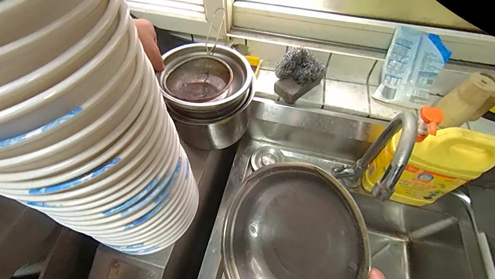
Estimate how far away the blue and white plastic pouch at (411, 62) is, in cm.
51.2
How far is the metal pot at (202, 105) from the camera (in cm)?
46.3
